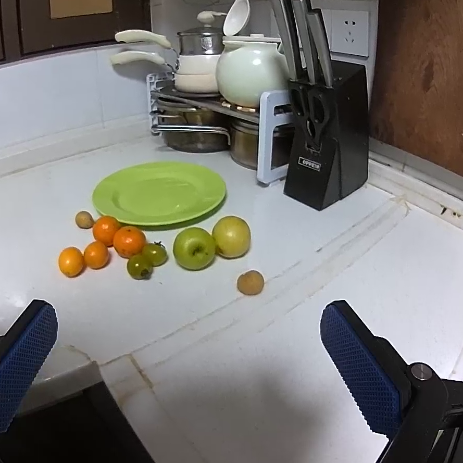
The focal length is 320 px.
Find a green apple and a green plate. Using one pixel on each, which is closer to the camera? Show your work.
Green apple: at (194, 248), depth ≈ 36.2 cm
Green plate: at (151, 194), depth ≈ 54.5 cm
Depths: 36.2 < 54.5
Answer: green apple
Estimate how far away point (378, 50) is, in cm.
44.4
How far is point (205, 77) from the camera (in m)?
0.64
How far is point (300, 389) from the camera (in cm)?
23.3
